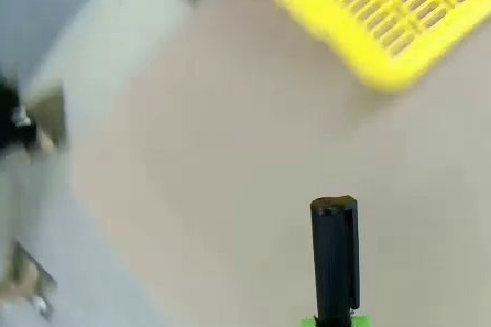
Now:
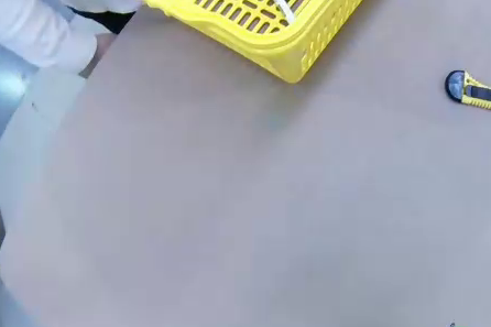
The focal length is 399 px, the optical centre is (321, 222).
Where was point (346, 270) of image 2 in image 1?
[391, 256]
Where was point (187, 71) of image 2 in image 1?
[290, 36]
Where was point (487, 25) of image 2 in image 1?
out of view
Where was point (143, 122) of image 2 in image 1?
[238, 75]
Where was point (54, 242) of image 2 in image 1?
[130, 164]
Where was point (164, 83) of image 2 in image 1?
[265, 42]
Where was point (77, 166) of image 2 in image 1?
[166, 100]
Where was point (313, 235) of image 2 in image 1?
[371, 218]
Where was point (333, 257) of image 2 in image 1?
[383, 242]
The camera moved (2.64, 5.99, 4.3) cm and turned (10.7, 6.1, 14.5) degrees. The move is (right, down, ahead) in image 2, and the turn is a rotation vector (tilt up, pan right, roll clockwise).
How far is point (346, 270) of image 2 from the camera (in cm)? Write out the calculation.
In image 1: (391, 256)
Lens distortion: small
Corrected for the turn = (391, 256) rotated by (-10.7, -6.1, -14.5) degrees = (365, 318)
Parallax in y = 318 - 270 = 48 px
Pixels from centre = 318 - 222 = 96 px
Depth = (focal length · move down - pixels from centre · move ahead) / parallax = (399 · 5.99 - 96 · 4.3) / 48 = (2390.01 - 412.8) / 48 = 1977.21 / 48 = 41.2 cm
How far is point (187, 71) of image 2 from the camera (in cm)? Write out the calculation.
In image 1: (290, 36)
Lens distortion: too large to triangulate
Estimated depth ≈ 42.6 cm
